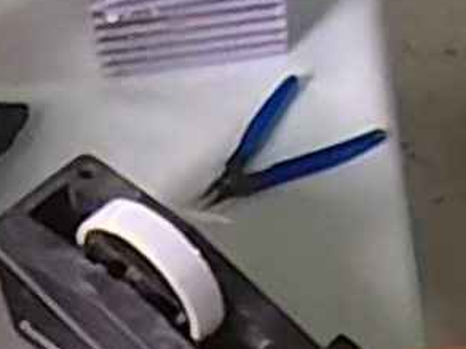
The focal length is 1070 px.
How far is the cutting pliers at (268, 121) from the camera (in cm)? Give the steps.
Edges: (202, 194), (386, 132)
Actual size parallel to the image plane ~ 12.4 cm
Size in pixels = sqrt((386 - 202)**2 + (194 - 132)**2) = 194 px
Depth = focal length * actual size / size in pixels = 1070 * 12.4 / 194 = 68.4 cm
